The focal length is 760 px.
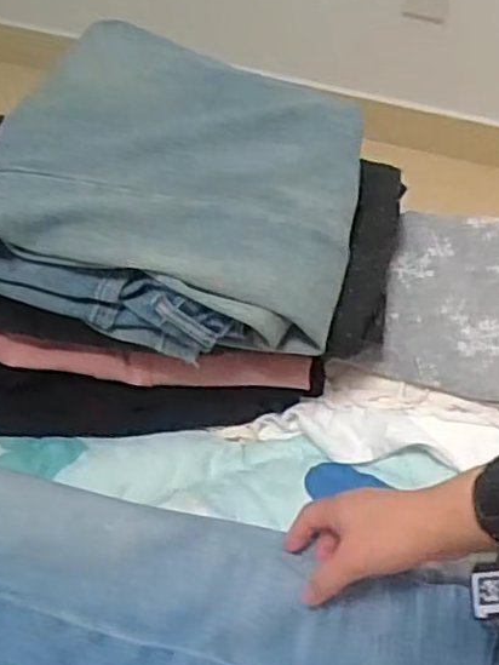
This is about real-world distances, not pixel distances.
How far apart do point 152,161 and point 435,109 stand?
1.17 meters

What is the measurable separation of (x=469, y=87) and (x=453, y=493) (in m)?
1.31

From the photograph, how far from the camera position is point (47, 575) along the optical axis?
0.57 meters

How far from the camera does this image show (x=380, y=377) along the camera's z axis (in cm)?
67.3

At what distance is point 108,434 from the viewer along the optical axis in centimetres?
68.9

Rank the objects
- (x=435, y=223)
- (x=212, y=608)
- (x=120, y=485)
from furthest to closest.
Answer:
(x=435, y=223) → (x=120, y=485) → (x=212, y=608)

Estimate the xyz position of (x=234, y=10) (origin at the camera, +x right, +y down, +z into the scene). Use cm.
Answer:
(-2.7, -63.3, 150.4)

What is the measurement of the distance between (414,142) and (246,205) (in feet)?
3.85

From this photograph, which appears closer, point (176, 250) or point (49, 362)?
point (176, 250)

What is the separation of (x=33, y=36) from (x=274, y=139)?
1.37 metres

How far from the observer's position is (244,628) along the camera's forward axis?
1.772 ft

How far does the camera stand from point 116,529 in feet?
1.98

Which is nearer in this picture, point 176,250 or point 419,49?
point 176,250

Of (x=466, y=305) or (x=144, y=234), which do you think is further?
(x=466, y=305)

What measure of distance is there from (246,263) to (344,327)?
0.10m

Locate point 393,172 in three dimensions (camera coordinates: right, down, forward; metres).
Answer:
(0.139, -0.154, 0.724)

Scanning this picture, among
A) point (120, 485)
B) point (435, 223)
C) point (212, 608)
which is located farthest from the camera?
point (435, 223)

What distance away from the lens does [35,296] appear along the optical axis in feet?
1.91

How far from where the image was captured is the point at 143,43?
68.0 cm

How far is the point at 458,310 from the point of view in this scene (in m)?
0.66

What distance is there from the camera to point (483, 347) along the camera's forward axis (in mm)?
642

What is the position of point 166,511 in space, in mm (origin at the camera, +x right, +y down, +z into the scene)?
(-68, 148, 625)

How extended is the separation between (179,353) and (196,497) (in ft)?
0.46
